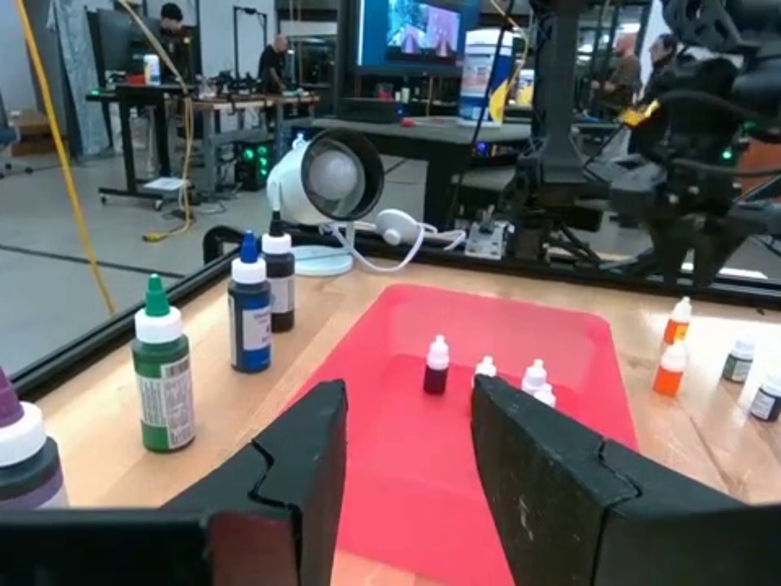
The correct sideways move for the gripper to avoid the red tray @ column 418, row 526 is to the left.
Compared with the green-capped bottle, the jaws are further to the right in the image.
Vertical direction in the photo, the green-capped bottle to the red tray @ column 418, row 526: down.
